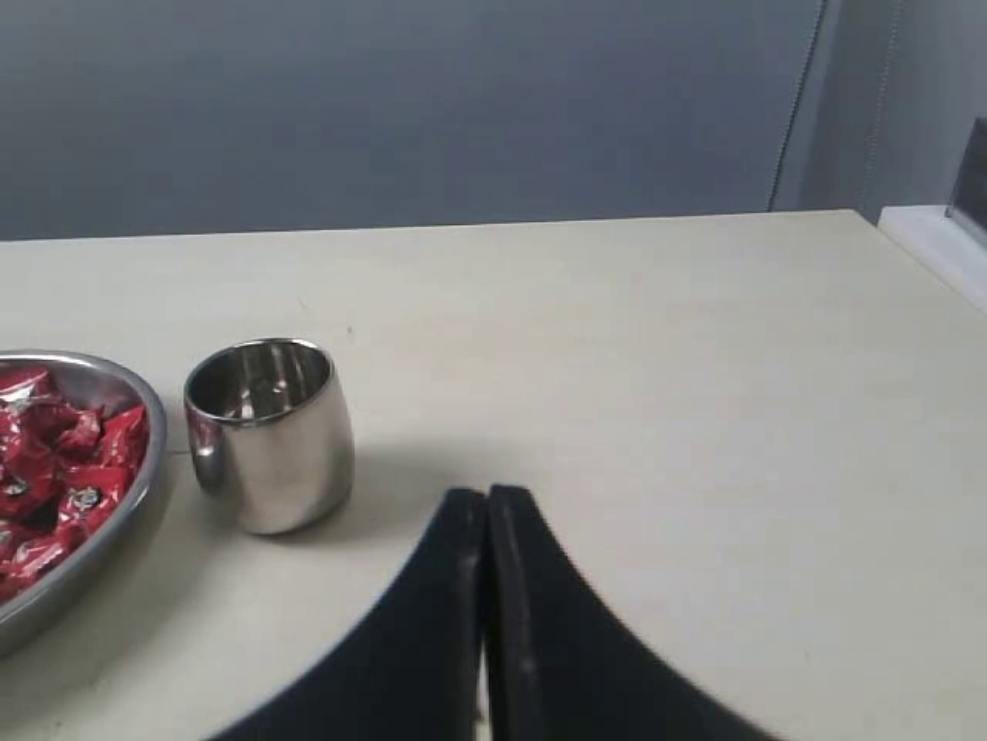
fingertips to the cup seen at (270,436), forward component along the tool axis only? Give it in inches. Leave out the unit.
7.6
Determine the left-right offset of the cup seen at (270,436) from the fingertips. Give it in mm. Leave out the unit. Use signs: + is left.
92
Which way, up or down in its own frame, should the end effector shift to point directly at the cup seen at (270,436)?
down
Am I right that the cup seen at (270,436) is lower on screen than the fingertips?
no
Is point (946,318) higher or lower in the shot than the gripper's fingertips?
higher
